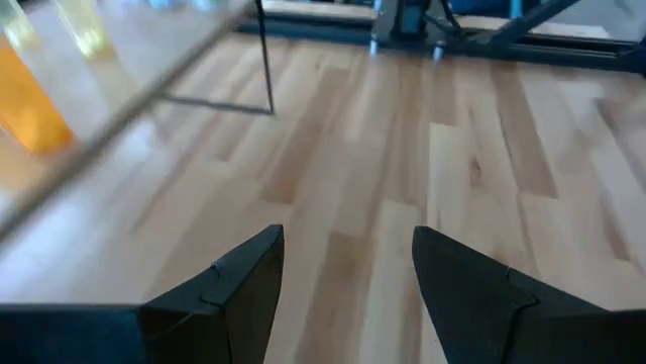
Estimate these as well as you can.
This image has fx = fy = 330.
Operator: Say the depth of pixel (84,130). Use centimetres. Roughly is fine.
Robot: 18 centimetres.
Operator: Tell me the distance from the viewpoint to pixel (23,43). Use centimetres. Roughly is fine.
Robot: 25 centimetres.
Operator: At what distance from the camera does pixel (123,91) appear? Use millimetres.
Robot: 208 millimetres.
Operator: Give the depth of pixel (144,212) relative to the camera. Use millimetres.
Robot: 329 millimetres.
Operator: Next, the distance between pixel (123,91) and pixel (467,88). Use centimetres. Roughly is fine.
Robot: 45 centimetres.
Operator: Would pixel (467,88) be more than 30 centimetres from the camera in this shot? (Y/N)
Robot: Y.
